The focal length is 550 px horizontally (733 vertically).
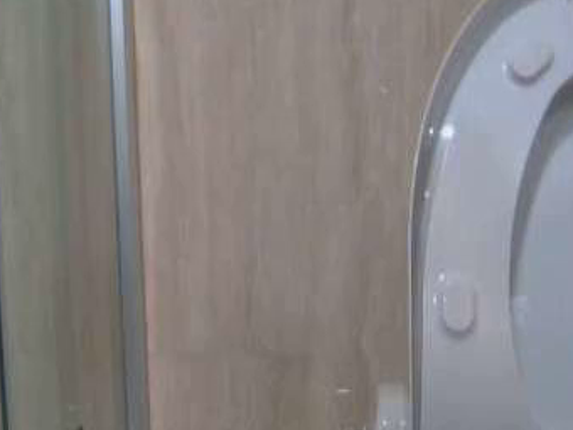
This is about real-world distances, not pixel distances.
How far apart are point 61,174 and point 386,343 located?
54.5 cm

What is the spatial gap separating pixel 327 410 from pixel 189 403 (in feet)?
0.755

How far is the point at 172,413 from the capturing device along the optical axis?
0.892 meters

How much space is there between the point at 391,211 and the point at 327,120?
14.7 centimetres

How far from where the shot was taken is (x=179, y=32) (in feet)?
2.995

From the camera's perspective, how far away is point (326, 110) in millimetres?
900

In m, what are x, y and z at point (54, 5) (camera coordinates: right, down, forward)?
(-0.329, -0.223, 0.746)

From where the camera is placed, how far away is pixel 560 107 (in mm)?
641

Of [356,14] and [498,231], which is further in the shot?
[356,14]

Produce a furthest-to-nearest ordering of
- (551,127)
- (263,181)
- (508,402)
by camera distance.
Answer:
(263,181) → (551,127) → (508,402)

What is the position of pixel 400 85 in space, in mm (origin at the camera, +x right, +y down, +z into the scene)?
(168, -148, 898)

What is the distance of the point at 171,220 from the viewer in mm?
908

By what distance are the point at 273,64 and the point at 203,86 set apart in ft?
0.389

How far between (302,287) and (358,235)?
10.8 cm

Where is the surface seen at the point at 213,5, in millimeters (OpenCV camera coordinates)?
(-126, -257, 913)

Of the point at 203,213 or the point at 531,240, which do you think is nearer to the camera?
the point at 531,240

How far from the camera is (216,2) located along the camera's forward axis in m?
0.912

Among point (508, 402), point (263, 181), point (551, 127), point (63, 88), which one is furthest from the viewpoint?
point (263, 181)

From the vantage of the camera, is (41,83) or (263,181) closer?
(41,83)

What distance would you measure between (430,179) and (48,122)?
1.639ft

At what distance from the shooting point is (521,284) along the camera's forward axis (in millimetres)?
612

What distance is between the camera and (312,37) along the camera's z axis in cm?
90.5

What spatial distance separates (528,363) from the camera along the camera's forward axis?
0.596 meters
